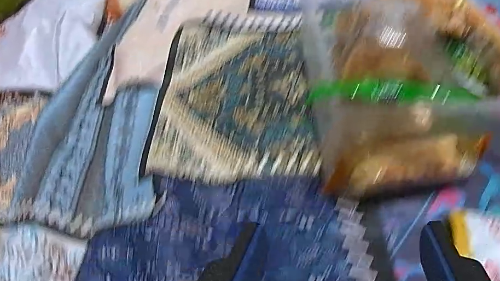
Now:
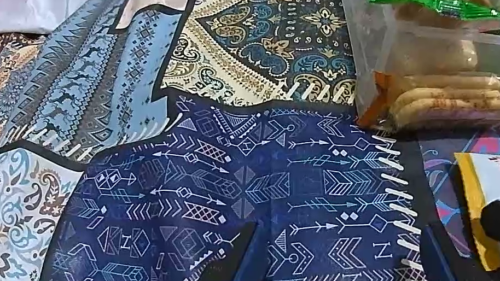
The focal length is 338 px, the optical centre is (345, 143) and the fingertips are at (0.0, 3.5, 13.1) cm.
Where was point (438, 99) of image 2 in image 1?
[392, 167]
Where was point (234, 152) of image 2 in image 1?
[213, 230]
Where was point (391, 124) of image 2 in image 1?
[353, 190]
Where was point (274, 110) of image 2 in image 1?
[248, 183]
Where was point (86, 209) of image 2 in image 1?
out of view
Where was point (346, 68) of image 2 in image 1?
[311, 136]
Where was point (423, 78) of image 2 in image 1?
[376, 147]
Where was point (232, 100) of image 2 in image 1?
[209, 177]
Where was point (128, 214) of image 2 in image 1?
out of view
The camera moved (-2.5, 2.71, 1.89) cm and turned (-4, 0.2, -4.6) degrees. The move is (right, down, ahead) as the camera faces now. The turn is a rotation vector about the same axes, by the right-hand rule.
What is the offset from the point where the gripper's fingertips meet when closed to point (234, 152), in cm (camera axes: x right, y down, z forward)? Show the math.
Same point in image 1: (213, 230)
Lens distortion: too large to triangulate
Depth by eye ≈ 18.4 cm
Right of the camera ≈ -6.3 cm
Down from the camera ≈ 0.5 cm
Offset = (right, down, depth) − fingertips = (-6.3, 0.5, 18.4) − (0.0, 3.5, 13.1) = (-6.3, -3.0, 5.3) cm
Between the fingers? no
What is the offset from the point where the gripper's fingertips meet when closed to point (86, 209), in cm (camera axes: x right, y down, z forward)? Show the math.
Same point in image 1: out of view, so can't triangulate
Depth by eye ≈ 14.6 cm
Right of the camera ≈ -14.7 cm
Down from the camera ≈ 3.7 cm
Offset = (right, down, depth) − fingertips = (-14.7, 3.7, 14.6) − (0.0, 3.5, 13.1) = (-14.7, 0.2, 1.5) cm
Between the fingers? no
